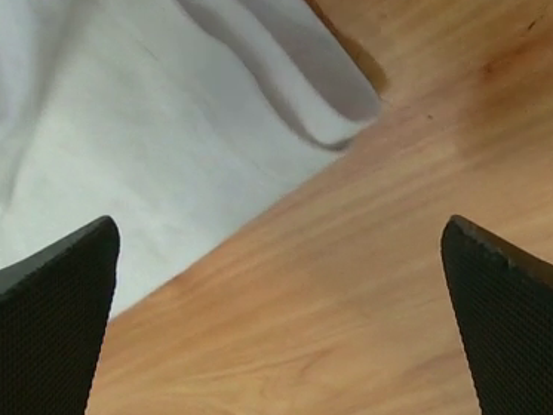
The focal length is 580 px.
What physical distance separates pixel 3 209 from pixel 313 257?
0.422ft

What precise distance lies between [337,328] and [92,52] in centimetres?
13.1

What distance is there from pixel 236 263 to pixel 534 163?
109 millimetres

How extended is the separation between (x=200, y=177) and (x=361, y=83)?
6.6 cm

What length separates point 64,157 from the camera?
0.672ft

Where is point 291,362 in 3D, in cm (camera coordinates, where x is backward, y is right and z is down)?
(-24.4, 0.6, 6.3)

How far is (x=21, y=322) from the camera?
3.84 inches

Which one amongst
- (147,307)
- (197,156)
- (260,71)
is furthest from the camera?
(147,307)

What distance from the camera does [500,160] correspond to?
15.6 cm

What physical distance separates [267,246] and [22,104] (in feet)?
0.316

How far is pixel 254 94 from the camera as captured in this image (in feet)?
0.541

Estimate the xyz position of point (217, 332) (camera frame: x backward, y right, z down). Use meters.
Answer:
(-0.246, -0.025, 0.052)

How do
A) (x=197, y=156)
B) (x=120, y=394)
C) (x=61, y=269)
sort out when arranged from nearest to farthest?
(x=61, y=269) < (x=197, y=156) < (x=120, y=394)

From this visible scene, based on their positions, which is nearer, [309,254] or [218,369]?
[309,254]

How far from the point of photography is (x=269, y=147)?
176 millimetres

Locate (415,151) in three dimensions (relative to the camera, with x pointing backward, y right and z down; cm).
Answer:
(-16.2, 4.0, -1.6)

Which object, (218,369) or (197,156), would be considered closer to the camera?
(197,156)

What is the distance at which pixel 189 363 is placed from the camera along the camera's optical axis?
10.51 inches

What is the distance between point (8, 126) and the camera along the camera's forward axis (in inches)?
7.85

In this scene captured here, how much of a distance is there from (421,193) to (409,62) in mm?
43

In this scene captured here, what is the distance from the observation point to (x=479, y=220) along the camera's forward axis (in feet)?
0.560

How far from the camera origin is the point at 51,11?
16.3cm
